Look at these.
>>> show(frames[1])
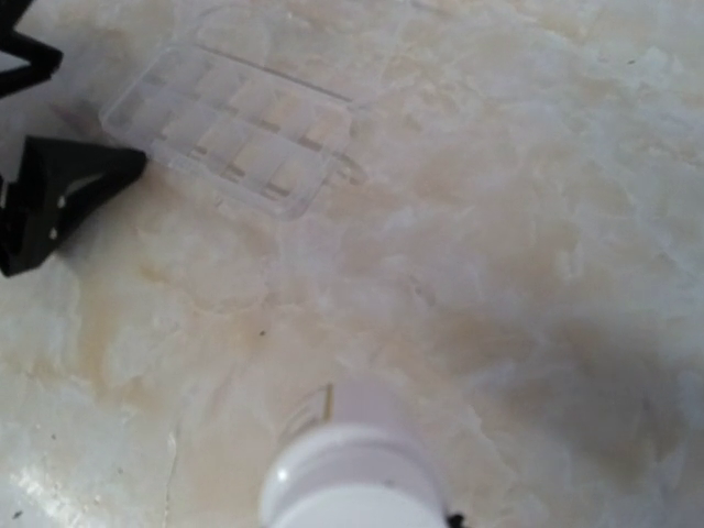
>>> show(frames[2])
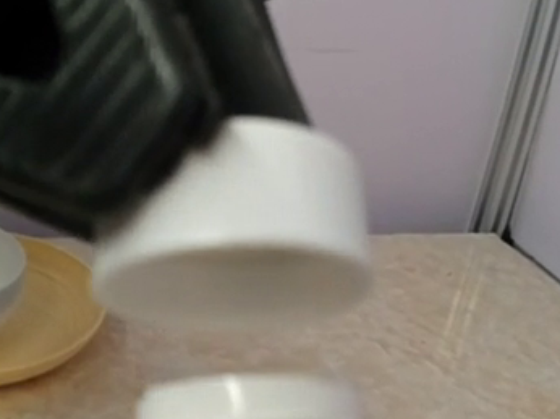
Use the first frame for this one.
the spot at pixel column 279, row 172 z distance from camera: 27.7 cm
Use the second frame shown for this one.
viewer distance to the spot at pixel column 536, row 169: 91.8 cm
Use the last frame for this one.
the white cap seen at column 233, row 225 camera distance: 7.0 cm
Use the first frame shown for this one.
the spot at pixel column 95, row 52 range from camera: 33.0 cm
